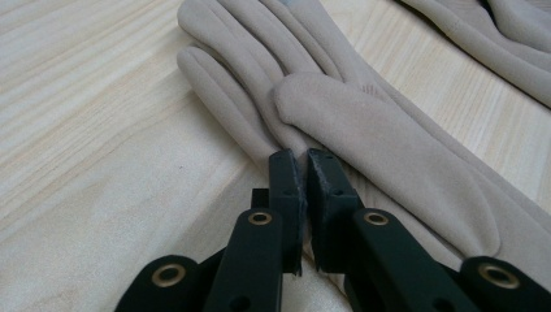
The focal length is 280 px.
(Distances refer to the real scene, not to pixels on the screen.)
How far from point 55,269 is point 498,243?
149 millimetres

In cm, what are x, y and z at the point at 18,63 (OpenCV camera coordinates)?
(-11.1, -4.0, 12.1)

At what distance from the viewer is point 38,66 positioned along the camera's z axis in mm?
122

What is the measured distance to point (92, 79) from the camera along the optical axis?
0.123m

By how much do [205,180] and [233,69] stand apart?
0.045 m

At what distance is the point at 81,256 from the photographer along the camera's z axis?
0.096 metres

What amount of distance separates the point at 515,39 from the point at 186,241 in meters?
0.222

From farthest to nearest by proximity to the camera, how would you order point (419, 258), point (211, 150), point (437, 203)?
point (211, 150) > point (437, 203) > point (419, 258)

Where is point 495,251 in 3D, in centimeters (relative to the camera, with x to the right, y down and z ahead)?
(7.4, 3.2, 9.4)

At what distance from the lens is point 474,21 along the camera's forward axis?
174 millimetres

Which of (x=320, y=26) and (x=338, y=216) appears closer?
(x=338, y=216)

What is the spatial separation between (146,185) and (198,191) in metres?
0.020

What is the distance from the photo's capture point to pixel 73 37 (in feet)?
0.428

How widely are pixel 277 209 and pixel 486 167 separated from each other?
115 mm

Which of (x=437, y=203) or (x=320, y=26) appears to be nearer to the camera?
(x=437, y=203)

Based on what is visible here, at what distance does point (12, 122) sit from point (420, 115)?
0.179 m

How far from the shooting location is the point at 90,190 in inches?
4.13

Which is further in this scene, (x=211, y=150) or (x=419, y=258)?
(x=211, y=150)

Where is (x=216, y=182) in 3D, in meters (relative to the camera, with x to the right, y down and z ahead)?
(-0.024, 0.011, 0.114)

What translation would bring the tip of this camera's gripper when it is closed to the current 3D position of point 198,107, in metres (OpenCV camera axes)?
(-0.043, -0.029, 0.010)

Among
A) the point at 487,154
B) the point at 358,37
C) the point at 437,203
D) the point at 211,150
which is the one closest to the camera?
the point at 437,203

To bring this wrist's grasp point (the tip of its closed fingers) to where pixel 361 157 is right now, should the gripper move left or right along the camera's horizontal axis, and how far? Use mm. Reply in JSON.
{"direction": "right", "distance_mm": 20}

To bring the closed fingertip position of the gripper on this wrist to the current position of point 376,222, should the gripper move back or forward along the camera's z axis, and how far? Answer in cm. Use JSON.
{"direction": "back", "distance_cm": 4.5}

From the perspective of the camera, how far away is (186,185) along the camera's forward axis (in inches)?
4.38

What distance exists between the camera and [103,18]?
5.42 inches

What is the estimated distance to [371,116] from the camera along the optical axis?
9.9 centimetres

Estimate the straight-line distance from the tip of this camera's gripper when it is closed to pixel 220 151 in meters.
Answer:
0.034
